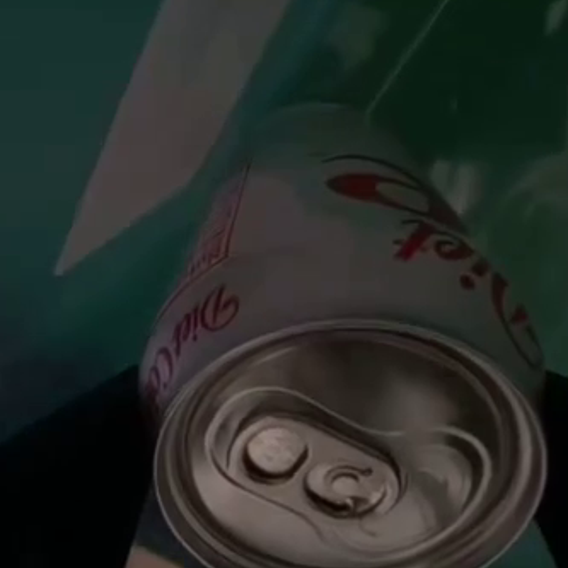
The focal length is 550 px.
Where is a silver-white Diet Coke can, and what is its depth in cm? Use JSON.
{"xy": [343, 350], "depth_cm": 7.8}
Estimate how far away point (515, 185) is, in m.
0.18
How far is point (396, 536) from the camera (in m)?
0.09
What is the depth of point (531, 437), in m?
0.08
